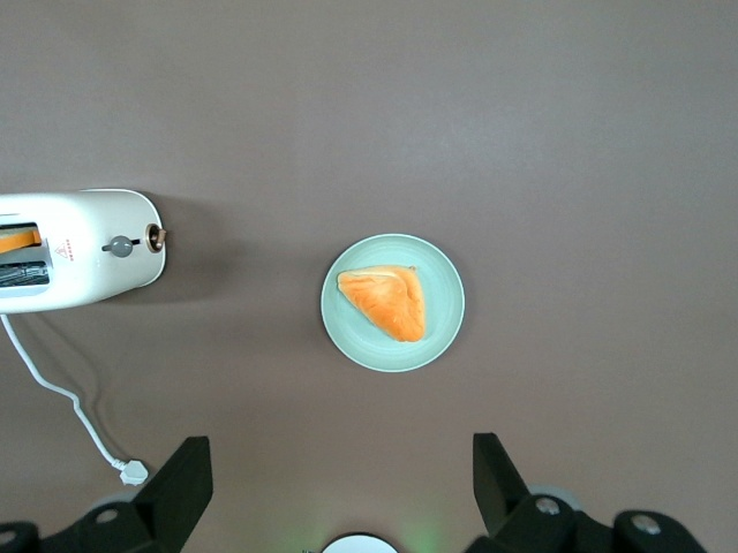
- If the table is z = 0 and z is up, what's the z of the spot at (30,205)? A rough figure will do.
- about 158mm
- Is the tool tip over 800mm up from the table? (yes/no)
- no
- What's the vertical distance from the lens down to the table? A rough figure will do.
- about 615mm
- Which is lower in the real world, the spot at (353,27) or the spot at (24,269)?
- the spot at (353,27)
